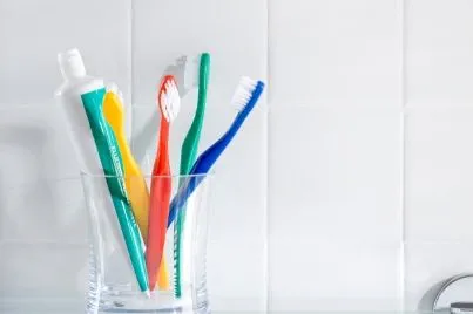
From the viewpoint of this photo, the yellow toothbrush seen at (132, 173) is 117.5 centimeters away.
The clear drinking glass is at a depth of 117.3 centimeters.
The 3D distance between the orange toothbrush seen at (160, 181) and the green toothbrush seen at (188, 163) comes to 3.1 centimeters.
